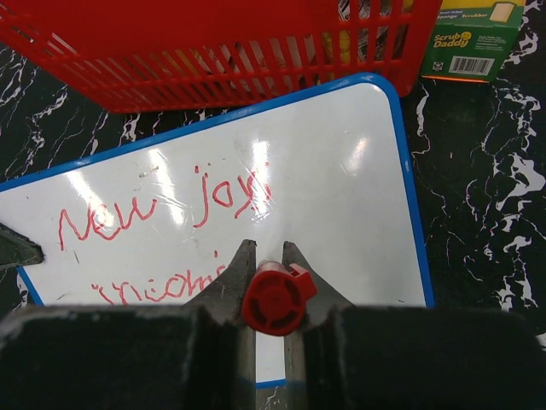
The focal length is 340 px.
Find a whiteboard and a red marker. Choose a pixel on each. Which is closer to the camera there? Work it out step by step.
Whiteboard: pixel (137, 222), depth ≈ 23.8 cm
Red marker: pixel (277, 295), depth ≈ 7.6 cm
Comparison: 7.6 < 23.8
Answer: red marker
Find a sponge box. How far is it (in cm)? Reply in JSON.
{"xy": [474, 33], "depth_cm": 28.9}
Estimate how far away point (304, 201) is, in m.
0.218
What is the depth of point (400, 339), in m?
0.032
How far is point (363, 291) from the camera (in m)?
0.232
